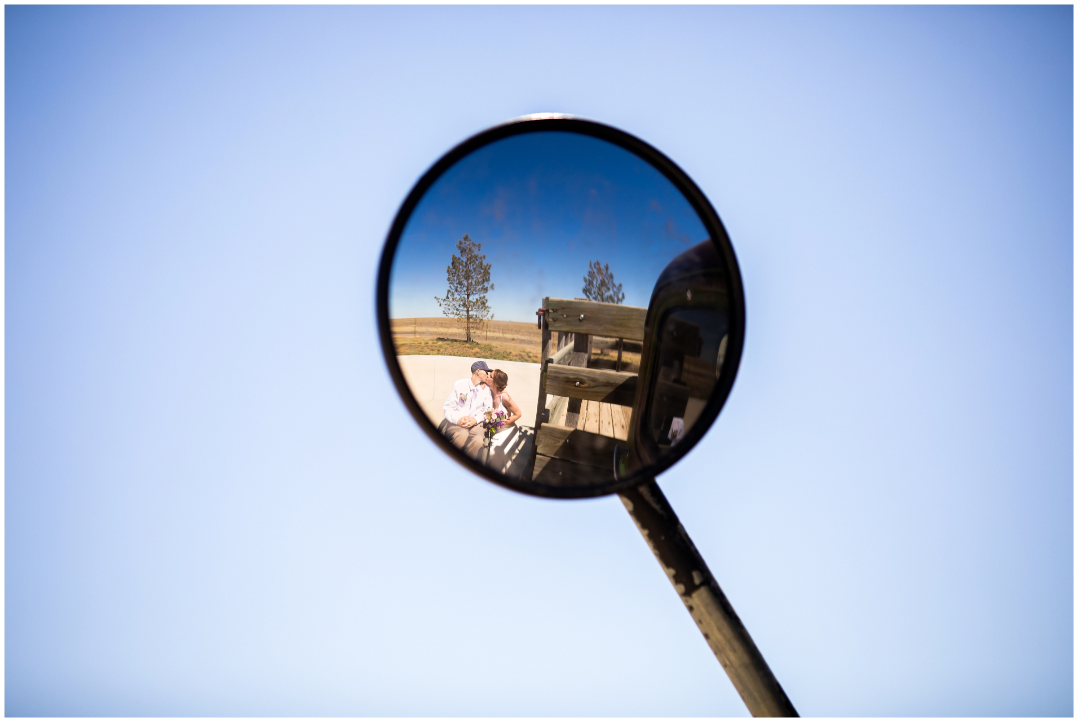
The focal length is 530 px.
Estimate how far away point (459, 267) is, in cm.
20.5
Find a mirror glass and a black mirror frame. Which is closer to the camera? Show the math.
Mirror glass: pixel (559, 308), depth ~ 21.1 cm
Black mirror frame: pixel (695, 204), depth ~ 15.9 cm
Comparison: 15.9 < 21.1
Closer: black mirror frame
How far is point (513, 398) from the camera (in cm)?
22.1
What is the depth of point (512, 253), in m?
0.213
